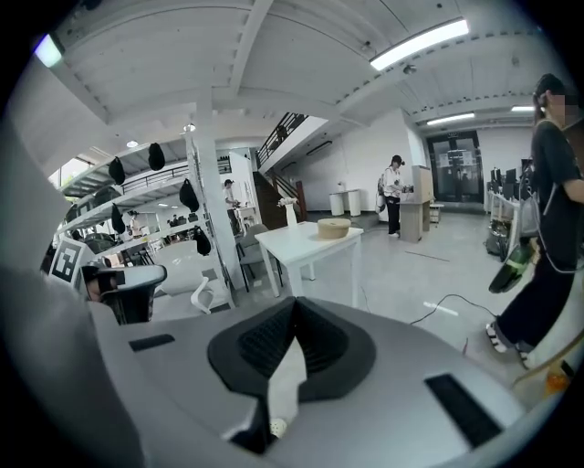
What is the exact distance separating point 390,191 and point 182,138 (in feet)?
10.130

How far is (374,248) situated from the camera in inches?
85.45

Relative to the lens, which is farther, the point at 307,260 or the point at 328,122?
the point at 328,122

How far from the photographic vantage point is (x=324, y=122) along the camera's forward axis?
255.8 centimetres

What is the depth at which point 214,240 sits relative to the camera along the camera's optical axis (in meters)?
1.596

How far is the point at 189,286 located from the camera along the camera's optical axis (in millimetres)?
950

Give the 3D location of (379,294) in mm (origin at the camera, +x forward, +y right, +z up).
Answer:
(1163, 832, -637)

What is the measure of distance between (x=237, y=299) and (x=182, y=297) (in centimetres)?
69.2

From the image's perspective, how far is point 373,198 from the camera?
10.986 ft

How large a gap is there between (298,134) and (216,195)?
10.365 ft

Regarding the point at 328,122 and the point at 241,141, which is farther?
the point at 241,141

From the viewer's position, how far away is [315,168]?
4870mm

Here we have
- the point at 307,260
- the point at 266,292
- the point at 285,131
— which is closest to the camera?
the point at 307,260

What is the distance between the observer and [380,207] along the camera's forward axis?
244.1cm

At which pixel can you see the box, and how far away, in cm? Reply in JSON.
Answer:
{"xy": [333, 228], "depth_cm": 77.4}

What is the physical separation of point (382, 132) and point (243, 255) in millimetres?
3938

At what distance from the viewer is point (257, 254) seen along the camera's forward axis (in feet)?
5.604

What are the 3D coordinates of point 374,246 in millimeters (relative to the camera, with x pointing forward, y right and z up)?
(2248, 1422, -286)
